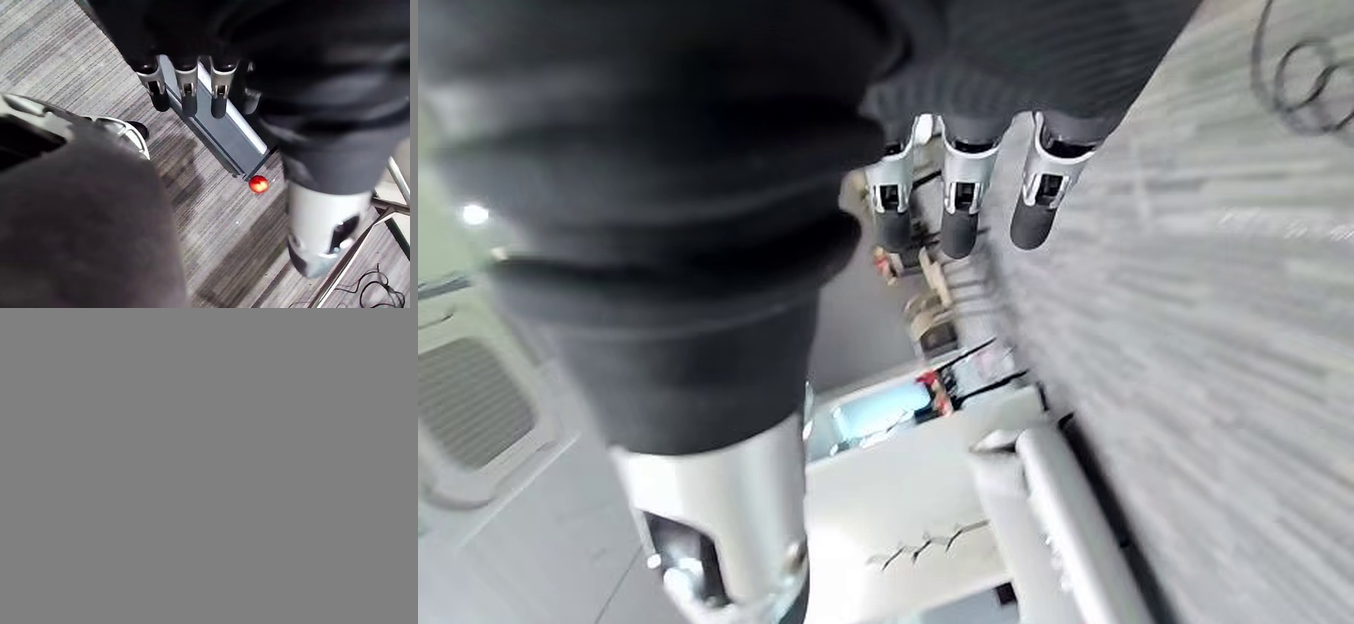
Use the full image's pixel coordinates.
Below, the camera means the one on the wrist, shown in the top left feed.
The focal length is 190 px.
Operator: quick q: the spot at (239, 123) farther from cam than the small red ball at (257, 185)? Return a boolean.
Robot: False
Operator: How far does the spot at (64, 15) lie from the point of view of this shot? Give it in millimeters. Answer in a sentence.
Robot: The depth of the spot at (64, 15) is 511 mm.
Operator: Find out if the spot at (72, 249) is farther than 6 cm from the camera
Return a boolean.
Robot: True
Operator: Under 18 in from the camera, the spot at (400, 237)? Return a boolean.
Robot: False
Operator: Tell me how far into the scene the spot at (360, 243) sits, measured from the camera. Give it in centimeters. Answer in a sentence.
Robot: The range from the camera to the spot at (360, 243) is 63.5 cm.
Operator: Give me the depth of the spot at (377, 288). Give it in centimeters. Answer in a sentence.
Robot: The camera sees the spot at (377, 288) at a depth of 85.1 cm.
